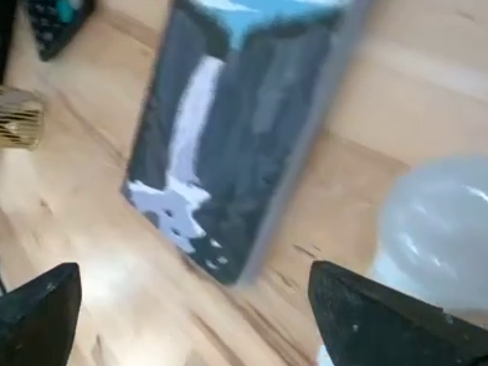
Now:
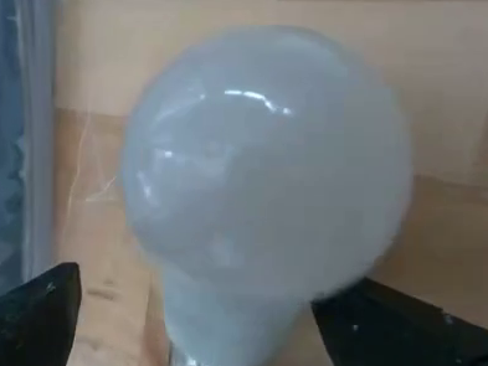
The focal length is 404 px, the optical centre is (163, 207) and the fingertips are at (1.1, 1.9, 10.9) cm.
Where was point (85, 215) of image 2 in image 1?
[312, 199]
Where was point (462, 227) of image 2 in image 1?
out of view
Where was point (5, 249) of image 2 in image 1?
[250, 203]
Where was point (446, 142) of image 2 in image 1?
out of view
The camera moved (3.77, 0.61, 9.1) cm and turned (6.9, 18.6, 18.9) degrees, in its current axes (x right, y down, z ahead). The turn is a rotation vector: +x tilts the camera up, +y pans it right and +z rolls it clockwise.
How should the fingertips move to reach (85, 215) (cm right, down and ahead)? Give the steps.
In image 1: (312, 199)
Lens distortion: small
Corrected for the turn = (312, 199) rotated by (-6.9, -18.6, -18.9) degrees = (175, 222)
Disparity in x = 175 - 85 = 90 px
Pixels from centre = 175 - 163 = 12 px
Depth = (focal length * move right - pixels from centre * move ahead) / disparity = (404 * 3.77 - 12 * 9.1) / 90 = (1523.08 - 109.2) / 90 = 1413.88 / 90 = 15.7 cm
Right of the camera = (x - centre x) * depth / focal length = (85 - 163) * 15.7 / 404 = -3.0 cm
Down from the camera = (y - centre y) * depth / focal length = (215 - 207) * 15.7 / 404 = 0.3 cm
From the fingertips = (right, down, depth) - fingertips = (-3.0, 0.3, 15.7) - (1.1, 1.9, 10.9) = (-4.1, -1.6, 4.8) cm
Would the fingertips close on that exact spot? no
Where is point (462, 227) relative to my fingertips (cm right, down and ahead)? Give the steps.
In image 1: out of view, so can't triangulate
Depth by eye: about 9.1 cm
Right of the camera = (x - centre x) * depth / focal length = (462 - 163) * 9.1 / 404 = 6.7 cm
Down from the camera = (y - centre y) * depth / focal length = (227 - 207) * 9.1 / 404 = 0.5 cm
From the fingertips = (right, down, depth) - fingertips = (6.7, 0.5, 9.1) - (1.1, 1.9, 10.9) = (5.6, -1.4, -1.8) cm
Would the fingertips close on that exact spot? no
